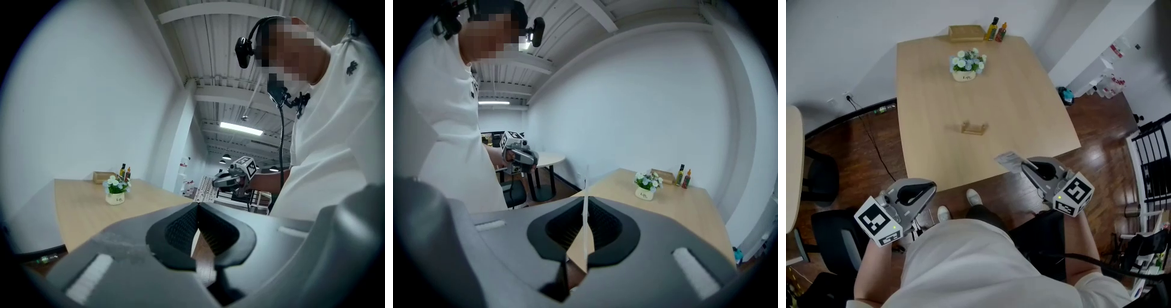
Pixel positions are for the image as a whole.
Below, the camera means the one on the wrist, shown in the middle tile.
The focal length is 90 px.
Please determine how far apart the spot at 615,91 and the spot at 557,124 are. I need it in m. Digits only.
1.556

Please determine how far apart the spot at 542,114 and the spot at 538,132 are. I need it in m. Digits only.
0.716

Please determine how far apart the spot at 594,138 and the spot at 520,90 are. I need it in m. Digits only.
4.080

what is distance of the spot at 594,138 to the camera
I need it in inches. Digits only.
54.3

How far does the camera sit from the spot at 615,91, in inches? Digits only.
40.3

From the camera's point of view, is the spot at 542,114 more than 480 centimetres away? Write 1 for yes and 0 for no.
0

